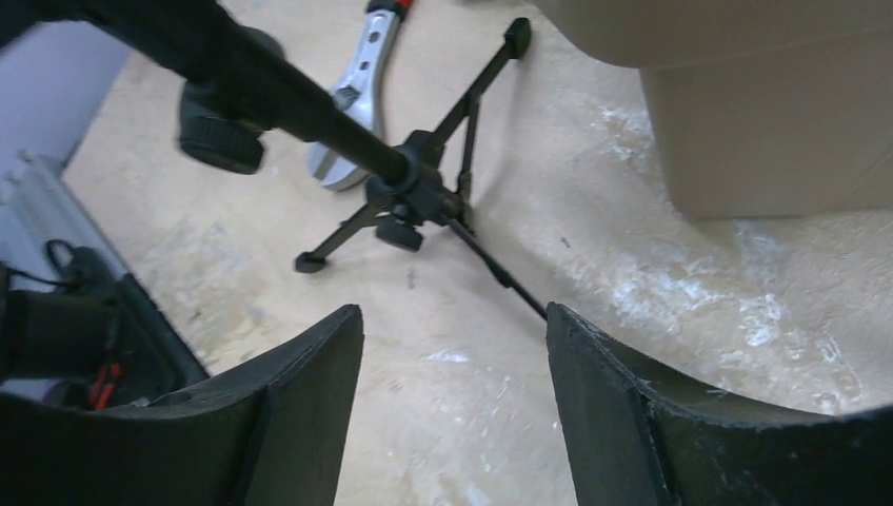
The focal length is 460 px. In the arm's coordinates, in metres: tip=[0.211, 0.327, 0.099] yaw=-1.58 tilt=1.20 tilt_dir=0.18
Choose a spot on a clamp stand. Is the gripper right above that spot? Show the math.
Clamp stand: pixel (411, 202)
Spot straight below the gripper: (529, 368)
Error right in the image ≈ -0.028 m
Error up in the image ≈ 0.064 m
Image right, in the arm's axes = (cos(yaw), sin(yaw)) = (cos(-1.58), sin(-1.58)) = (-0.009, -1.000)
Image up, in the arm's axes = (-sin(yaw), cos(yaw)) = (1.000, -0.009)
Move = error right × image right + error up × image up = -0.028 × (-0.009, -1.000) + 0.064 × (1.000, -0.009) = (0.064, 0.027) m
New position = tip + move = (0.211, 0.327) + (0.064, 0.027) = (0.275, 0.354) m
Distance to move = √(0.064² + 0.027²) = 0.069 m
Lined up (within 0.02 m)? 0.069 ≥ 0.02, so no
